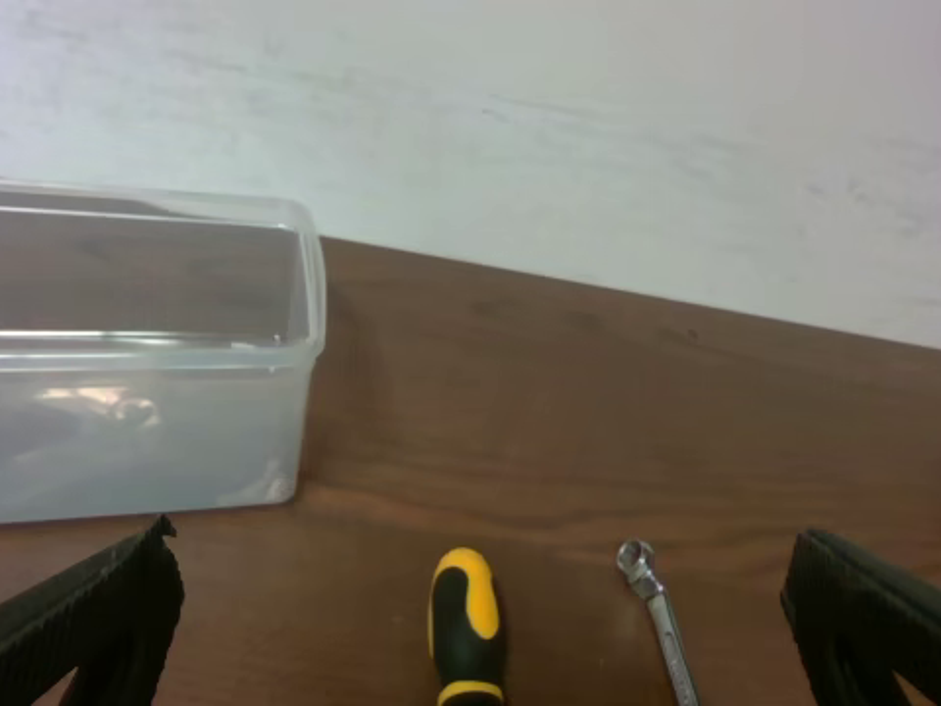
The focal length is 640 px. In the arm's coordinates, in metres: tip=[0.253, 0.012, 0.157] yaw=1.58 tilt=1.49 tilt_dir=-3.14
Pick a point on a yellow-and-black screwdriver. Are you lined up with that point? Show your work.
Yellow-and-black screwdriver: at (465, 626)
Where the gripper would land if lowered vertically: below the picture
Gap right in the picture ≈ 0.014 m
Gap up in the picture ≈ 0.099 m
Picture right, in the arm's axes = (cos(yaw), sin(yaw)) = (cos(1.58), sin(1.58)) = (-0.009, 1.000)
Picture up, in the arm's axes = (-sin(yaw), cos(yaw)) = (-1.000, -0.009)
Move = gap right * picture right + gap up * picture up = 0.014 * (-0.009, 1.000) + 0.099 * (-1.000, -0.009) = (-0.099, 0.013) m
Target = tip + move = (0.253, 0.012) + (-0.099, 0.013) = (0.154, 0.025) m
Length of the move = sqrt((-0.099)^2 + 0.013^2) = 0.100 m
Lined up (within 0.02 m)? 0.100 >= 0.02, so no
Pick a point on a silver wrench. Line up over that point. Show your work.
Silver wrench: at (657, 612)
Where the gripper would land if lowered vertically: below the picture
Gap right in the picture ≈ 0.109 m
Gap up in the picture ≈ 0.139 m
Picture right, in the arm's axes = (cos(yaw), sin(yaw)) = (cos(1.58), sin(1.58)) = (-0.009, 1.000)
Picture up, in the arm's axes = (-sin(yaw), cos(yaw)) = (-1.000, -0.009)
Move = gap right * picture right + gap up * picture up = 0.109 * (-0.009, 1.000) + 0.139 * (-1.000, -0.009) = (-0.140, 0.108) m
Target = tip + move = (0.253, 0.012) + (-0.140, 0.108) = (0.113, 0.120) m
Length of the move = sqrt((-0.140)^2 + 0.108^2) = 0.177 m
Lined up before the move (within 0.02 m)? 0.177 >= 0.02, so no
